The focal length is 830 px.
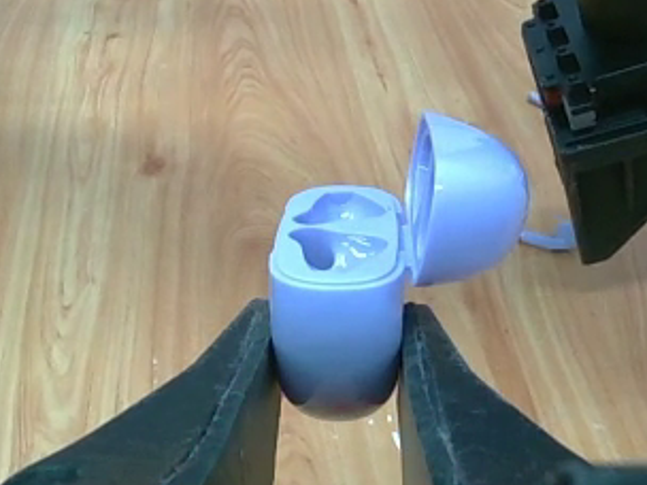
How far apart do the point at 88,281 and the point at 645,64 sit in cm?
25.0

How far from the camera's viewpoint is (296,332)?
0.12 meters

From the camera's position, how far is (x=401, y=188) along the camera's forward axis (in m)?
0.44

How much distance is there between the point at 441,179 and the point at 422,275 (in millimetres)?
14

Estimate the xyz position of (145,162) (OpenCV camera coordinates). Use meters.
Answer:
(-0.092, -0.042, 0.437)

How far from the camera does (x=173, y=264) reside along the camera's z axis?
387 mm

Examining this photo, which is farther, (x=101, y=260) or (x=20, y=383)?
(x=101, y=260)

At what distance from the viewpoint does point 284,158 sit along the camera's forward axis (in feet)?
1.47

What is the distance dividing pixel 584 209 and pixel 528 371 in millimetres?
75

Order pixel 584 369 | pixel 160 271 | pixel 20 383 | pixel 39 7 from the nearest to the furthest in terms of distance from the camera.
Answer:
pixel 20 383, pixel 584 369, pixel 160 271, pixel 39 7

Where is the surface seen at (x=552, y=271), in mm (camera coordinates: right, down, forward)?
(112, 14, 399)

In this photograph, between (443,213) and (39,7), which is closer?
(443,213)

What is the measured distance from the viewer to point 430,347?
4.68 inches

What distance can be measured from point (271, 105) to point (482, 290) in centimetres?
17.3

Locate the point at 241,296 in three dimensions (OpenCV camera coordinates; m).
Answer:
(-0.036, 0.024, 0.375)

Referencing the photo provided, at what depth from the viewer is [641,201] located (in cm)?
32.8

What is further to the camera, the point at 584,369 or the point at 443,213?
the point at 584,369

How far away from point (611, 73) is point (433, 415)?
0.23m

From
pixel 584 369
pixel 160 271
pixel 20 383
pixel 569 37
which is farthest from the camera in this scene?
pixel 160 271

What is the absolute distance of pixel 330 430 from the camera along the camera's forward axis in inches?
12.93

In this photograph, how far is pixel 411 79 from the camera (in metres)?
0.51

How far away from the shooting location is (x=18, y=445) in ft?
1.04

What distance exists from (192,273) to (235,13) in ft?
0.78
